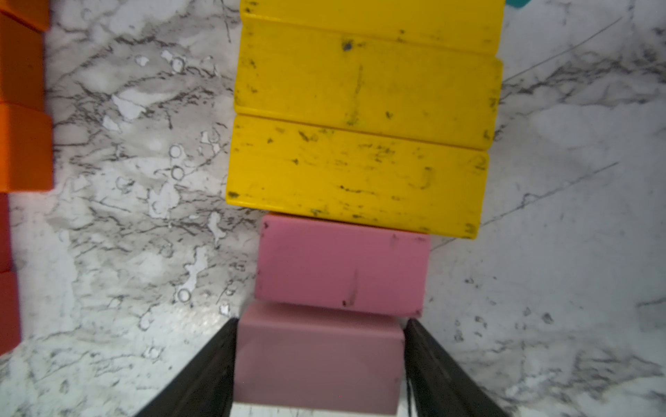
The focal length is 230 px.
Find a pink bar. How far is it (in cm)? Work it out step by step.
Pixel: (342, 265)
Endpoints: (258, 255), (425, 278)
Apparent span = √((425 − 258)² + (278 − 255)²) = 169 px
True span ≈ 5.9 cm
Distance from the camera = focal length × true span ÷ apparent span = 230 × 5.9 ÷ 169 = 8.0 cm
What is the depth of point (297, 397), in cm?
8.0
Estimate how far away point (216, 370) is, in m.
0.074
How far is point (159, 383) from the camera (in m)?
0.099
